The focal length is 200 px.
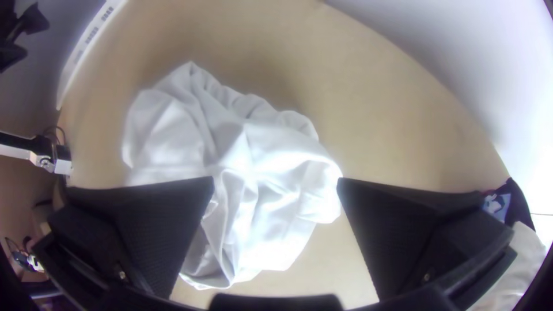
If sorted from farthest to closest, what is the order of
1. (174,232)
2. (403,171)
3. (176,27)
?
1. (176,27)
2. (403,171)
3. (174,232)

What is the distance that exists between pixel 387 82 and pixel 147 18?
1.723ft

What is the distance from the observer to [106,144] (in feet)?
0.962

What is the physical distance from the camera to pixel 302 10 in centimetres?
27.2

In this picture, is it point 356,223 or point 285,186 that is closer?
point 356,223

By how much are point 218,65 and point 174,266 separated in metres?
0.267

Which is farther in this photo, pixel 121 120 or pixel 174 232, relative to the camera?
pixel 121 120

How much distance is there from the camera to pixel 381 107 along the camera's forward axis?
22.4 cm

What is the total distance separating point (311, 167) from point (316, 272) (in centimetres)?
15.5

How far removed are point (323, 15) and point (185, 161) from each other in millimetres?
281

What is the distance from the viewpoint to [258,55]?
10.46 inches

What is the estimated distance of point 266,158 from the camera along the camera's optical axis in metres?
0.154

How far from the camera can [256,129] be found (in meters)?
0.154

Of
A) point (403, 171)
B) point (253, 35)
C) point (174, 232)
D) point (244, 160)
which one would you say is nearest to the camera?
point (174, 232)

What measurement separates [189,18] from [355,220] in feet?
1.339

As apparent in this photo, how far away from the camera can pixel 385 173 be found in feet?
0.681

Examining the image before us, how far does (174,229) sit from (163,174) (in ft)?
0.230

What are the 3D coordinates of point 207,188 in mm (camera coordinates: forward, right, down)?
(93, -35, 28)

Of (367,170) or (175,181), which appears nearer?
(175,181)

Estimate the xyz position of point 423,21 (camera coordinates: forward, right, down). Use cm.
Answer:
(24.9, 27.3, -20.7)

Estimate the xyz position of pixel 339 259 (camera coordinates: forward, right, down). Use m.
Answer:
(0.196, 0.076, 0.155)

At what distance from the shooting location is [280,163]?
154 millimetres

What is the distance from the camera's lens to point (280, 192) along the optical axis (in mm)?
171
